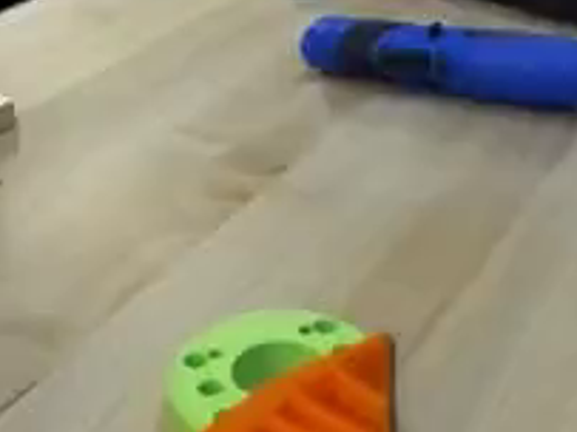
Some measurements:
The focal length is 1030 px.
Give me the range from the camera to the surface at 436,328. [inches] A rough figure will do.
About 18 inches.
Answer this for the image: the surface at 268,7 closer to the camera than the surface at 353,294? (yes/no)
No.
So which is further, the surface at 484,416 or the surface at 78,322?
The surface at 78,322.
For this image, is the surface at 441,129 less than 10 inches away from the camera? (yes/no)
No.
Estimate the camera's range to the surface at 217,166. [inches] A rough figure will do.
About 24 inches.
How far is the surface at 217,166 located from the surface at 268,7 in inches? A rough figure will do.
About 11 inches.
